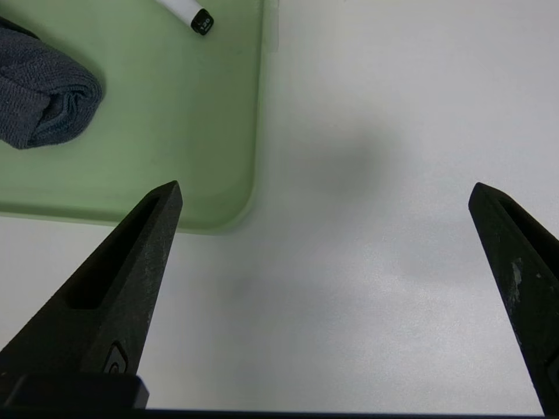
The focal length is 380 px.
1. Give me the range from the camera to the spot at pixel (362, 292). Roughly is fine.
The z-distance from the camera to the spot at pixel (362, 292) is 23 centimeters.
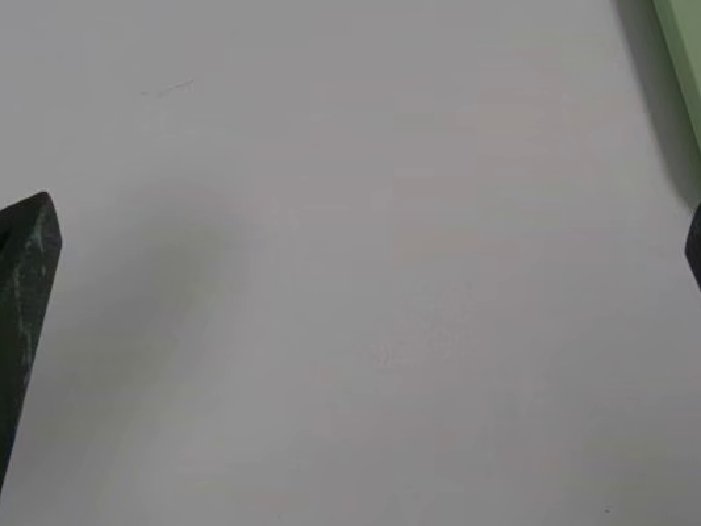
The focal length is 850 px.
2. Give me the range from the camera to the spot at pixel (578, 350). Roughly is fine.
The z-distance from the camera to the spot at pixel (578, 350) is 25 centimeters.
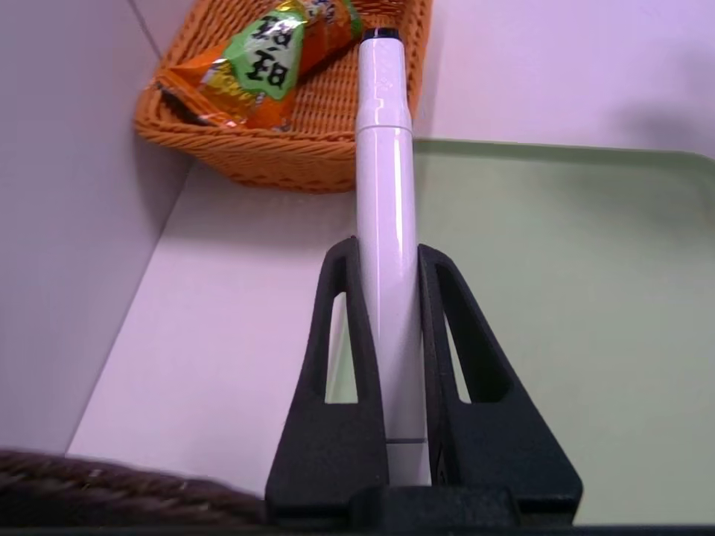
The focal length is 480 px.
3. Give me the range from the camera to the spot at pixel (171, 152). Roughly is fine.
The z-distance from the camera to the spot at pixel (171, 152) is 40 centimeters.
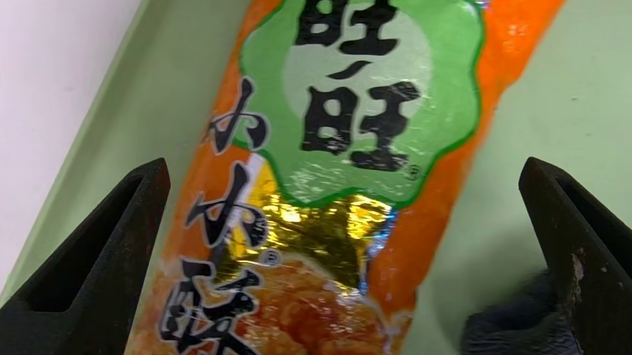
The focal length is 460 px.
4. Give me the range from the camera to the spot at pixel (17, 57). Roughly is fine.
The z-distance from the camera to the spot at pixel (17, 57) is 18 centimeters.
